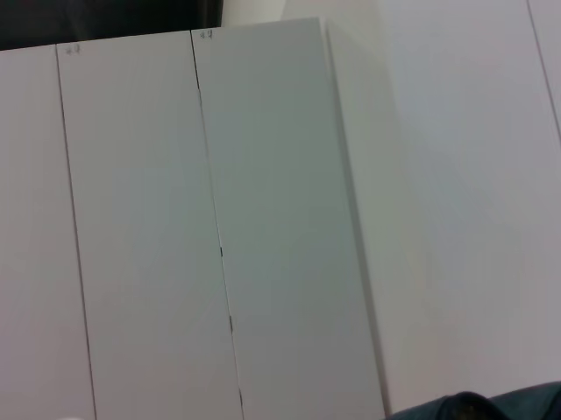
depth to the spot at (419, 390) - 1077 mm
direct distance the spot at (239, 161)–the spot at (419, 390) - 668 mm
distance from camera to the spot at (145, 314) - 1224 mm
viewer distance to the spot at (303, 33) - 1436 mm
